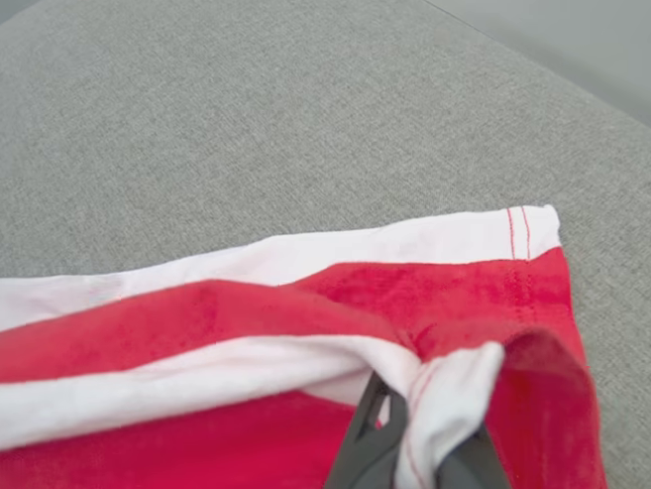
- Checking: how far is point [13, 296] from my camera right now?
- Roughly 21.8 cm.
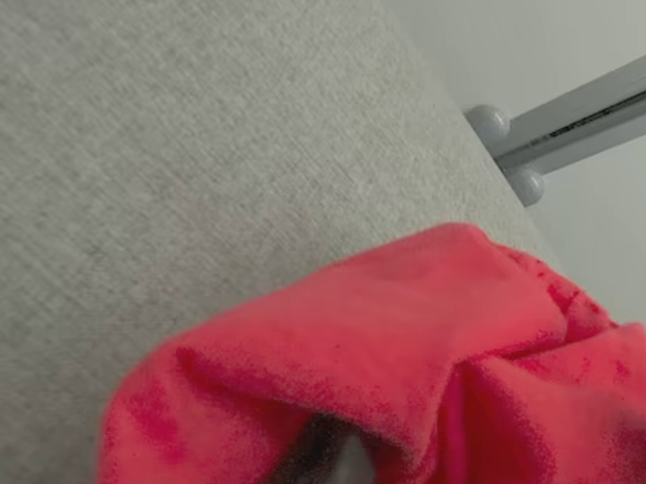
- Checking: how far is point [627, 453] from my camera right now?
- Roughly 9.4 cm.
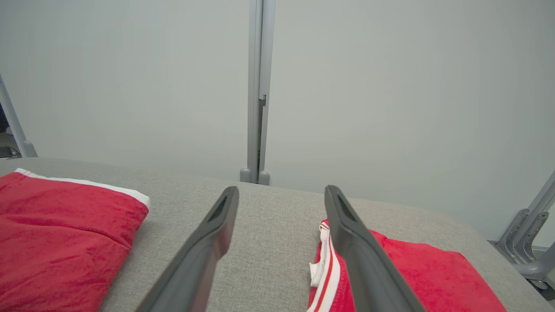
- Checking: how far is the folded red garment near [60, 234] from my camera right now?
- Roughly 20.3 cm.
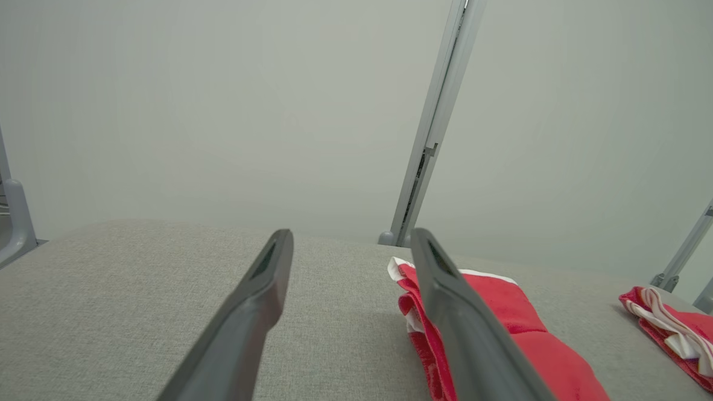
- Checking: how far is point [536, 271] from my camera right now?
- Roughly 50.3 cm.
